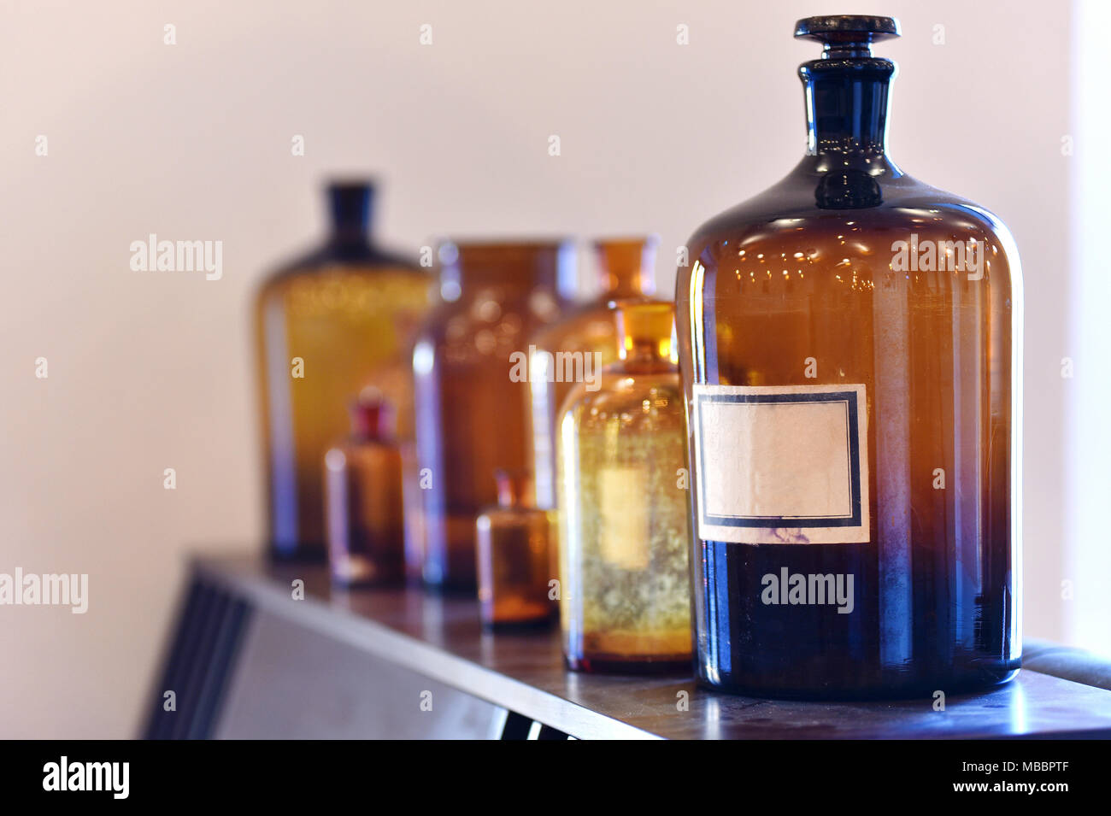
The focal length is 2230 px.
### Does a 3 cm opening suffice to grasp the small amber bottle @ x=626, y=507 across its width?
No.

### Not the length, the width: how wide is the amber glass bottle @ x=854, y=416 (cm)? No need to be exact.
18 cm.

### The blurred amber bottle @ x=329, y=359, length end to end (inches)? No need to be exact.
13 in.

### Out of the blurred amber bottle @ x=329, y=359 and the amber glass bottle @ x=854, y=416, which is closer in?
The amber glass bottle.

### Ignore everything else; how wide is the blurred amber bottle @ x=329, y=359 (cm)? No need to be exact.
14 cm.

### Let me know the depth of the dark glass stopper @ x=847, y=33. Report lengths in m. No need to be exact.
1.27 m.

